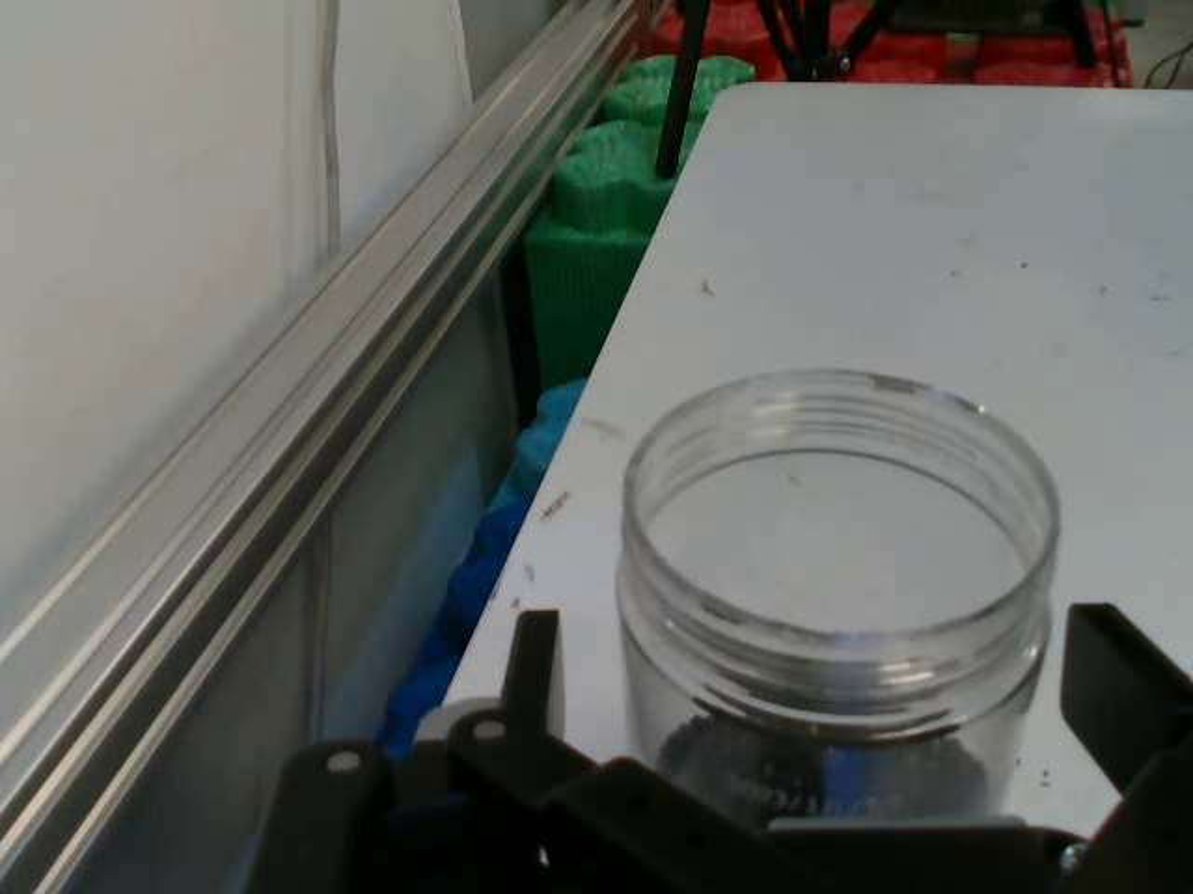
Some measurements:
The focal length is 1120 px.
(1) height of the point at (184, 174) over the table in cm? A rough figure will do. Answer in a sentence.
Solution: Its height is 8 cm.
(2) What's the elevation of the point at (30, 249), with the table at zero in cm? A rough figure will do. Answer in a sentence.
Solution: Its height is 10 cm.
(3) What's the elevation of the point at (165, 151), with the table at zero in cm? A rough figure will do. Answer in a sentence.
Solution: Its height is 10 cm.
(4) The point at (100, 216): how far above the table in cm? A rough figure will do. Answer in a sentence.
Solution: Its height is 9 cm.
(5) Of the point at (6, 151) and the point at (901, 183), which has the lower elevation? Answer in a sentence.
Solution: It's the point at (901, 183).
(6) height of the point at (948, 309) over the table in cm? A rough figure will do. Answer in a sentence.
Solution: It's 0 cm up.
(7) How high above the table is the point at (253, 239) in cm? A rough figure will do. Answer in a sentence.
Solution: It's 3 cm up.
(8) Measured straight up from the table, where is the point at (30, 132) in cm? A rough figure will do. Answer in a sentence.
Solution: It's 14 cm up.
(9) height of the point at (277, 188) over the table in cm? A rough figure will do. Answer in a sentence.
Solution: Its height is 4 cm.
